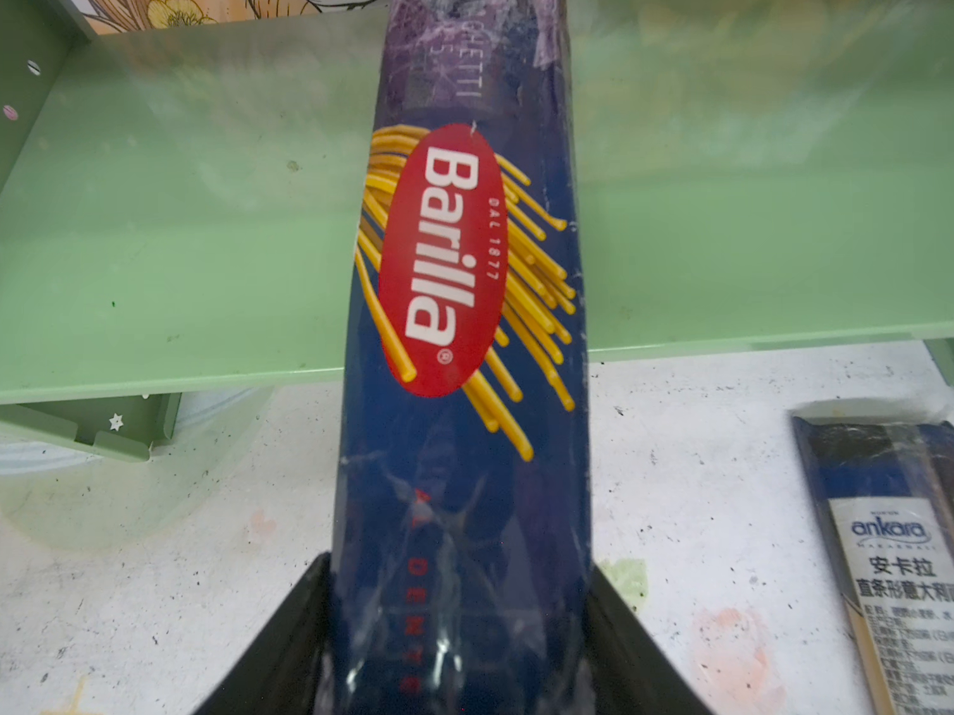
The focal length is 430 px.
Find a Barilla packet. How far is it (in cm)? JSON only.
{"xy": [449, 360], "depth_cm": 8.5}
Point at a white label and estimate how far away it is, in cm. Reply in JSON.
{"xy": [938, 671], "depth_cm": 18.4}
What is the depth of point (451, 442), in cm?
7.9
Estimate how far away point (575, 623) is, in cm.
7.1
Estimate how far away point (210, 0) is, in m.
0.34
